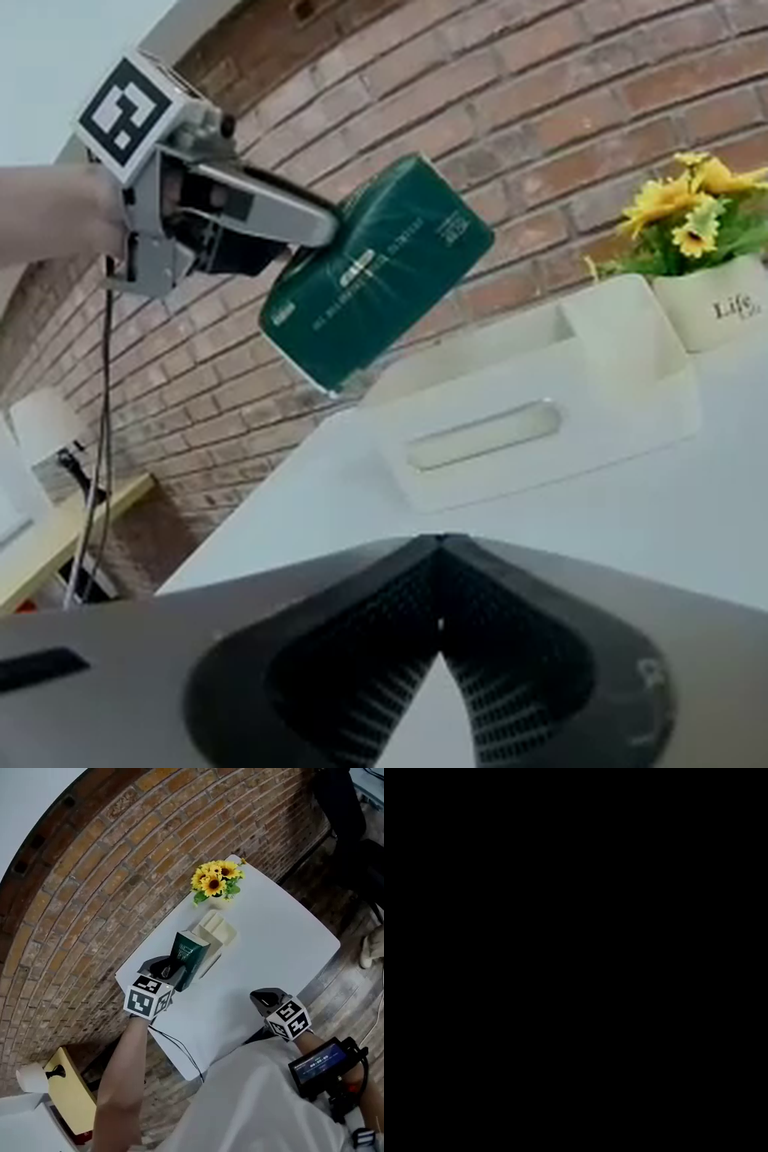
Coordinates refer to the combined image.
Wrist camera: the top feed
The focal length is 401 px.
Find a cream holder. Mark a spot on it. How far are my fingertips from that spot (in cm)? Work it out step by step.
Where the fingertips would meet: pixel (420, 543), depth ≈ 10.7 cm
Cream holder: pixel (522, 413), depth ≈ 27.7 cm
Forward = object depth − fingertip depth = 27.7 − 10.7 = 17.0 cm
Right of the fingertips ≈ 6.1 cm
Down from the fingertips ≈ -1.2 cm
Distance = √(forward² + right² + down²) = √(17.0² + 6.1² + (-1.2)²) = 18.1 cm
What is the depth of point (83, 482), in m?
0.944
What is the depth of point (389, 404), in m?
0.292
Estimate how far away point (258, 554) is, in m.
0.363
